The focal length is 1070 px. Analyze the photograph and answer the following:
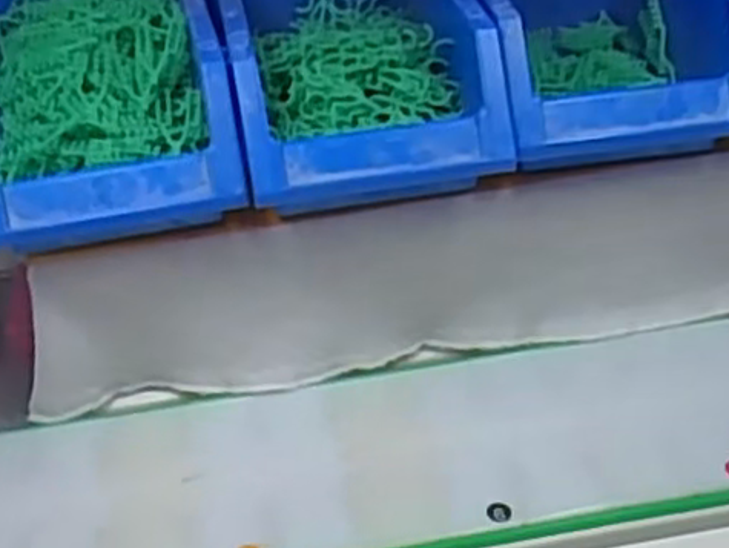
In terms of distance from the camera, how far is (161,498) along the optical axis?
49.9 cm

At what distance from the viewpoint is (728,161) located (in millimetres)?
554

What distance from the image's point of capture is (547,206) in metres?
0.543

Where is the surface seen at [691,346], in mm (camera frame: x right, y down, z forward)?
(174, 39, 574)

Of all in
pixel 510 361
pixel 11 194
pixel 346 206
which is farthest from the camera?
pixel 510 361

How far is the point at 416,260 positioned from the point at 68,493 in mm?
205

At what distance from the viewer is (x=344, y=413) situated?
541 mm

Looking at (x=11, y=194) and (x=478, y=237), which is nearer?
(x=11, y=194)

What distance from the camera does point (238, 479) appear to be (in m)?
0.507

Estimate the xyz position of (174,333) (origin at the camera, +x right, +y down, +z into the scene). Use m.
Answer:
(-0.097, 0.031, 0.541)

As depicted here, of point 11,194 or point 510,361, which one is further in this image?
point 510,361

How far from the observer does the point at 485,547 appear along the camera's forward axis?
0.476 metres

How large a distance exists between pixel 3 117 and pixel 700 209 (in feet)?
1.165

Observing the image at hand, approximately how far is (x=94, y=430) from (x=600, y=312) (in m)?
0.276

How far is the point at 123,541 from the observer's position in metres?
0.478

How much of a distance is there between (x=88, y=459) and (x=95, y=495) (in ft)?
0.076

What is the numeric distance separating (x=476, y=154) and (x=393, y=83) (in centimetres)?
6.4

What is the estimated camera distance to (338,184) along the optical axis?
19.26 inches

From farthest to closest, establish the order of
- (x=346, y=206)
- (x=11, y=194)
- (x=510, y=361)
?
(x=510, y=361) > (x=346, y=206) > (x=11, y=194)

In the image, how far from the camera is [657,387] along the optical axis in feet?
1.795

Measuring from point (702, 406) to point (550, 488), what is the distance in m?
0.098

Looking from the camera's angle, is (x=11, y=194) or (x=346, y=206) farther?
(x=346, y=206)

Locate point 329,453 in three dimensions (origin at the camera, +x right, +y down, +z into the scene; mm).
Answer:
(-17, 88, 519)
